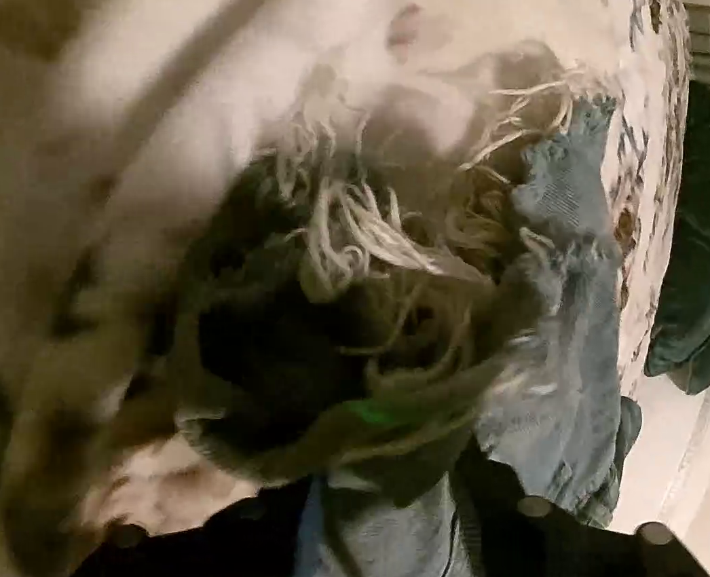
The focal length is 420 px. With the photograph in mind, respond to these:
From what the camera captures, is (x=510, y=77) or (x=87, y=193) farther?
(x=510, y=77)

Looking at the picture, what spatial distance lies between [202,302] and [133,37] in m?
0.082

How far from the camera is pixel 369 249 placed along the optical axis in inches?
4.96

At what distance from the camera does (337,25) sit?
4.97 inches

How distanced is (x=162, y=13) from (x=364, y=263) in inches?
3.96

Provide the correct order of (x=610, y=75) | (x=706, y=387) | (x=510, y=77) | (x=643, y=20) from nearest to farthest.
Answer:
1. (x=510, y=77)
2. (x=610, y=75)
3. (x=643, y=20)
4. (x=706, y=387)

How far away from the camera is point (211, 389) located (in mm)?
102

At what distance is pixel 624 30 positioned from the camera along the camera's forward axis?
304 mm

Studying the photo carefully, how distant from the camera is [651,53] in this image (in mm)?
413

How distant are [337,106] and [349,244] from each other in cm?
5.2

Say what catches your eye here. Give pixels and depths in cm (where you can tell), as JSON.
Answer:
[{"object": "jeans", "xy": [561, 277]}, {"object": "dark green garment", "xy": [708, 250], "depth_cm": 86.3}]

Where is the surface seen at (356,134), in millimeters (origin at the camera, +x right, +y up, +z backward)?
(0, 55, -141)

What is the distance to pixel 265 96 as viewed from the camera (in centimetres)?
12.2

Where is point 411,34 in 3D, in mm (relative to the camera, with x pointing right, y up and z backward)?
(21, 102, -143)

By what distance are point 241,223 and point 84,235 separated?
49 millimetres

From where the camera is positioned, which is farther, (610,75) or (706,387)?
(706,387)

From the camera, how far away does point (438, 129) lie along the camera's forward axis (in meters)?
0.164

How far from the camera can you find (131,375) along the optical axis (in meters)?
0.117
